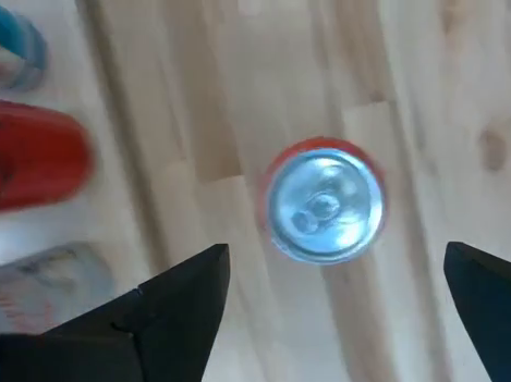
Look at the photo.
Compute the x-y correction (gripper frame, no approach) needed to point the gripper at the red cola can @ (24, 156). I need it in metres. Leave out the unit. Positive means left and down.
[0.157, -0.015]
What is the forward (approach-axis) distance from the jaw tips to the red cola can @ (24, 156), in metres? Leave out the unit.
0.080
